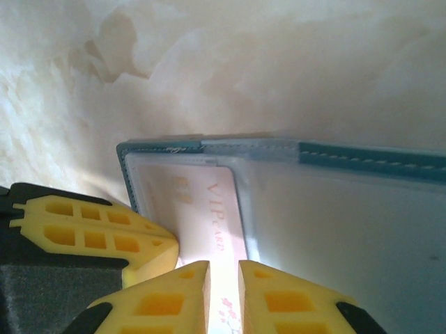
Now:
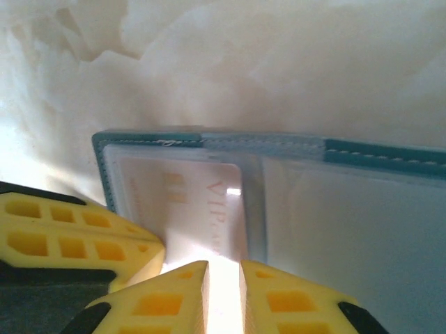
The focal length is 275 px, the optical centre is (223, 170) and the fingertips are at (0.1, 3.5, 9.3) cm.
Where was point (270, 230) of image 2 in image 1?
[262, 227]
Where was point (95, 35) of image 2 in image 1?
[114, 60]
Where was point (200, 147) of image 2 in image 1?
[200, 153]
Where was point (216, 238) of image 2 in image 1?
[219, 234]
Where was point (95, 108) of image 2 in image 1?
[117, 122]
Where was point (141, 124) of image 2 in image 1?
[154, 134]
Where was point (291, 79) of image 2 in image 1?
[270, 89]
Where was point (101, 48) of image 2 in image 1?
[119, 71]
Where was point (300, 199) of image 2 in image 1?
[285, 197]
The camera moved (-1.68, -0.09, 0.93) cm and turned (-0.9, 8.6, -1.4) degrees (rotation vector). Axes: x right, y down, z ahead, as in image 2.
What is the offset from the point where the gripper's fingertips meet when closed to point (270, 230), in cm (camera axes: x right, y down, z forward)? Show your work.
Match in image 1: (262, 227)
Lens distortion: small
Without the rotation = (262, 227) rotated by (0.9, -8.6, 1.4) degrees = (219, 222)
Shift in x = 219 - 270 = -51 px
Pixels from centre = 219 - 223 = -4 px
Depth = (focal length * move right - pixels from centre * move ahead) / shift = (275 * (-1.68) - (-4) * 0.93) / (-51) = (-462 - (-3.72)) / (-51) = -458.28 / (-51) = 9.0 cm
Right of the camera = (x - centre x) * depth / focal length = (270 - 223) * 9.0 / 275 = 1.5 cm
Down from the camera = (y - centre y) * depth / focal length = (230 - 170) * 9.0 / 275 = 2.0 cm
From the fingertips = (right, down, depth) - fingertips = (1.5, 2.0, 9.0) - (0.1, 3.5, 9.3) = (1.4, -1.5, -0.3) cm
If I closed now, would that point be between the fingertips? maybe
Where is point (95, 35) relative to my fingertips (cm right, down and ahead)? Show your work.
Match in image 1: (114, 60)
Lens distortion: small
Without the rotation = (114, 60) rotated by (0.9, -8.6, 1.4) degrees = (65, 43)
Shift in x = 65 - 95 = -30 px
Pixels from centre = 65 - 223 = -158 px
Depth = (focal length * move right - pixels from centre * move ahead) / shift = (275 * (-1.68) - (-158) * 0.93) / (-30) = (-462 - (-146.94)) / (-30) = -315.06 / (-30) = 10.5 cm
Right of the camera = (x - centre x) * depth / focal length = (95 - 223) * 10.5 / 275 = -4.9 cm
Down from the camera = (y - centre y) * depth / focal length = (35 - 170) * 10.5 / 275 = -5.2 cm
From the fingertips = (right, down, depth) - fingertips = (-4.9, -5.2, 10.5) - (0.1, 3.5, 9.3) = (-5.0, -8.7, 1.2) cm
If I closed now, would that point be between the fingertips? no
